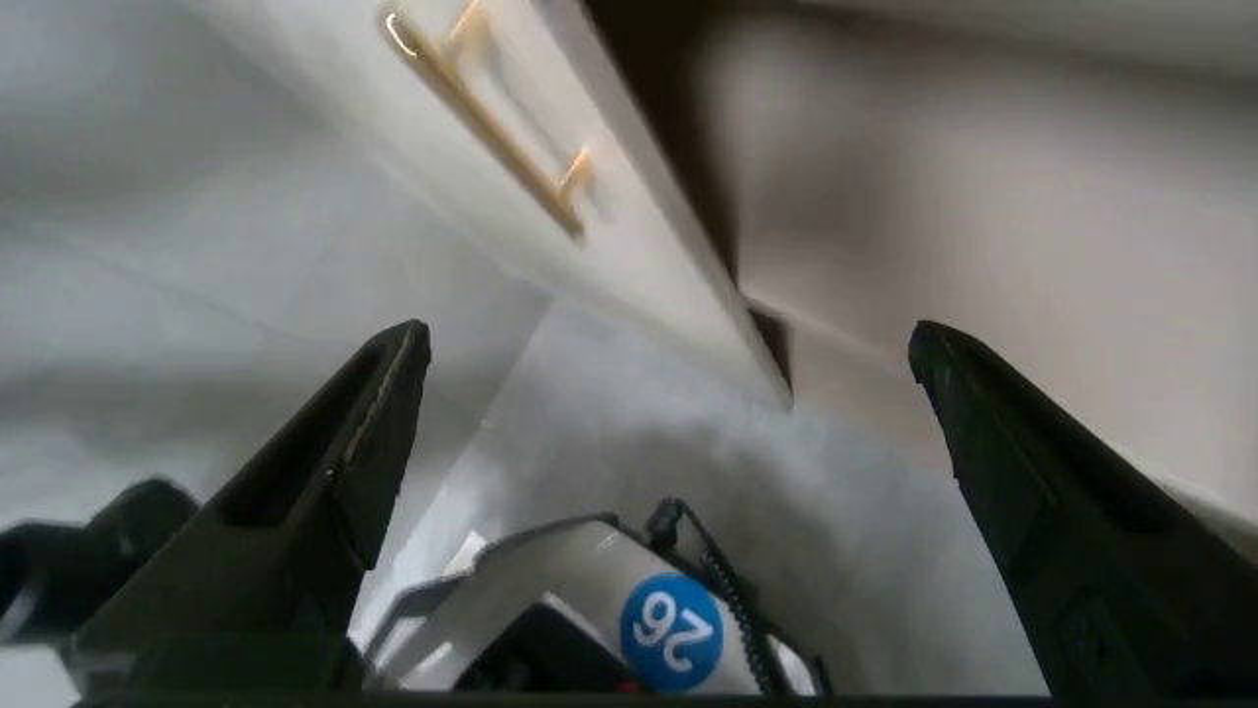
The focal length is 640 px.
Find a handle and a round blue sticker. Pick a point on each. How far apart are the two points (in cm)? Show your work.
Handle: pixel (429, 59), depth ≈ 23.9 cm
Round blue sticker: pixel (671, 616), depth ≈ 57.6 cm
Gap in the image plane ≈ 36.7 cm
Depth gap = 57.6 − 23.9 = 33.7 cm
Total distance = √(gap in the image plane² + depth gap²) = √(36.7² + 33.7²) = 49.8 cm
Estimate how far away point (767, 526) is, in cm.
80.7
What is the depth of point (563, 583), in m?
0.63
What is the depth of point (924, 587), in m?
0.72
